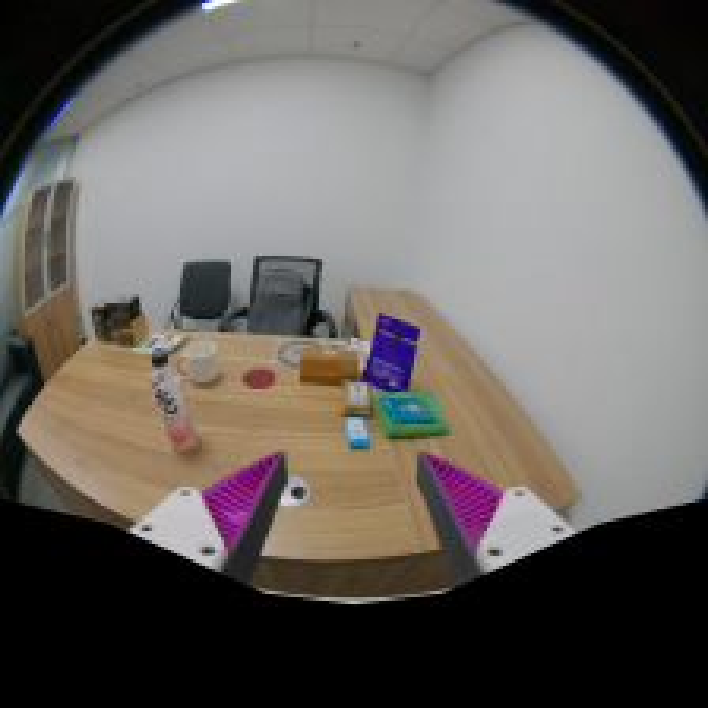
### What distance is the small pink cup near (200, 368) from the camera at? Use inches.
24.0 in.

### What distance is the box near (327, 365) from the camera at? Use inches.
27.6 in.

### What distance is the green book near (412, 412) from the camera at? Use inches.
24.3 in.

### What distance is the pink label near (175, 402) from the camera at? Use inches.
15.6 in.

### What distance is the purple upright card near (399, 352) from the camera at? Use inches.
27.3 in.

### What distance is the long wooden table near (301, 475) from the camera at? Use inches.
18.2 in.

